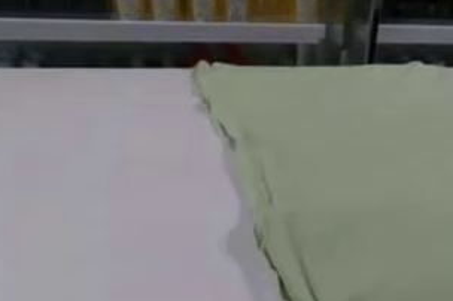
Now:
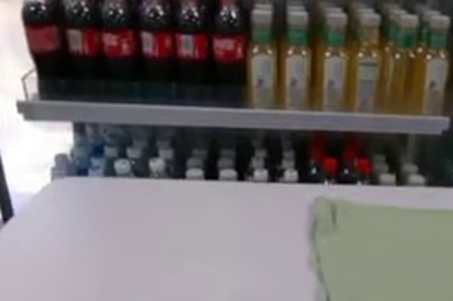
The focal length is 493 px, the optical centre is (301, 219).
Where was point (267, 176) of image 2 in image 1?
hidden
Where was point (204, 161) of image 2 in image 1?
hidden
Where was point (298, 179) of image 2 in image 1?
hidden
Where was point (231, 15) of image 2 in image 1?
out of view
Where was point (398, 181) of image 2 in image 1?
hidden
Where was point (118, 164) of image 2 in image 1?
out of view
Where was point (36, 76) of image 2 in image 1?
out of view
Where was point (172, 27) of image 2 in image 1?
out of view
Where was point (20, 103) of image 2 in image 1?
out of view
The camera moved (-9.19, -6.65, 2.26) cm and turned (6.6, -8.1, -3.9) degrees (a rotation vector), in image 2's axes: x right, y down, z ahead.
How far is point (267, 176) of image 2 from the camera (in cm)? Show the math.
Same point in image 1: hidden, so can't triangulate
Depth by eye ≈ 108.5 cm
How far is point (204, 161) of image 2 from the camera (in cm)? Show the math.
Same point in image 1: hidden, so can't triangulate
Depth by eye ≈ 112.9 cm
